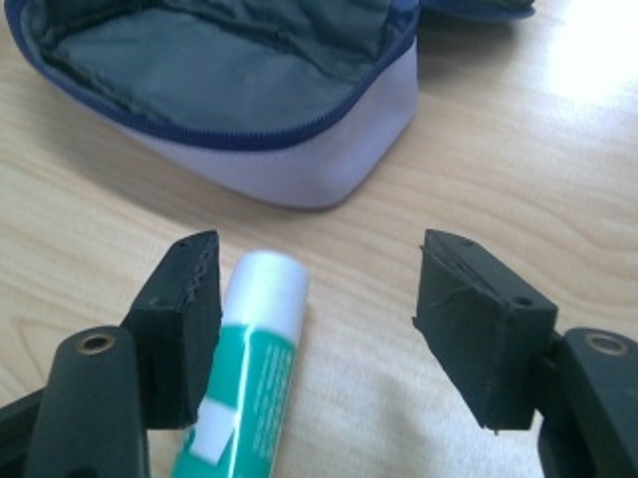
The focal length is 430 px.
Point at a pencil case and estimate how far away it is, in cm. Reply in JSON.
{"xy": [260, 88], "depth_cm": 22.9}
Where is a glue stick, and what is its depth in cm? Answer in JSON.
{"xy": [230, 443], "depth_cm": 10.2}
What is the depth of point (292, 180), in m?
0.158
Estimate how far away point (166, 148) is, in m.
0.168
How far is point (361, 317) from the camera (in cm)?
14.6
